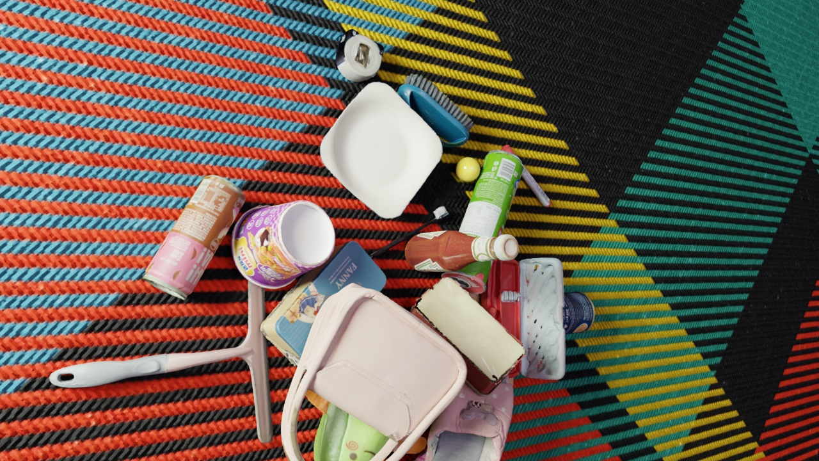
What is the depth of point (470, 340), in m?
0.834
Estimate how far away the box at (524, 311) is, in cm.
96.8
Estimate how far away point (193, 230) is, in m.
0.681
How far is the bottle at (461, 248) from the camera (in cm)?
84.3
